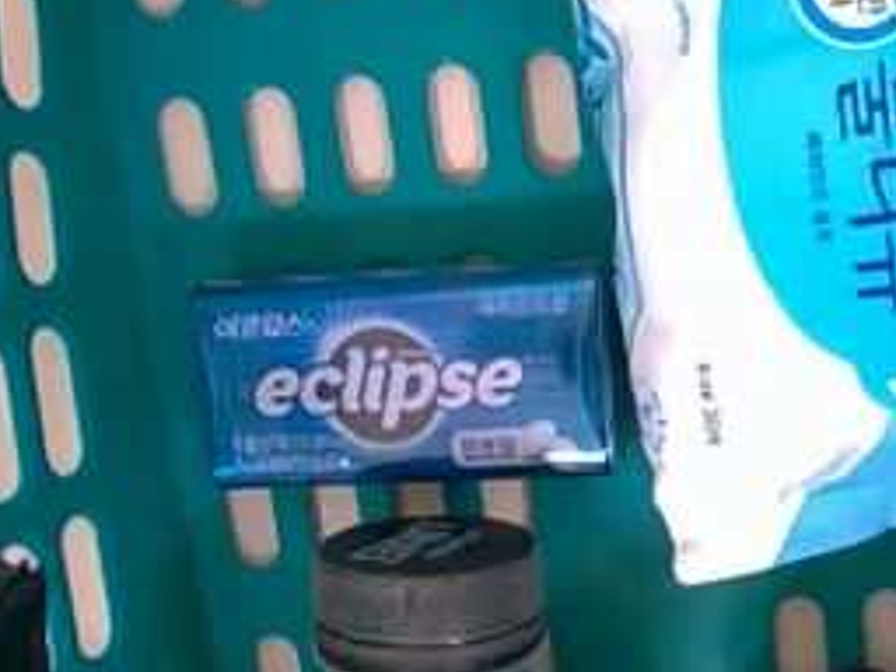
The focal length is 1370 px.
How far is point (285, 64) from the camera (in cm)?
25.7
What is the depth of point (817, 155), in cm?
20.6
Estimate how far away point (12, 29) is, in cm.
23.3
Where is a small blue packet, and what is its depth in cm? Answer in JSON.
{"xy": [414, 372], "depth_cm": 24.6}
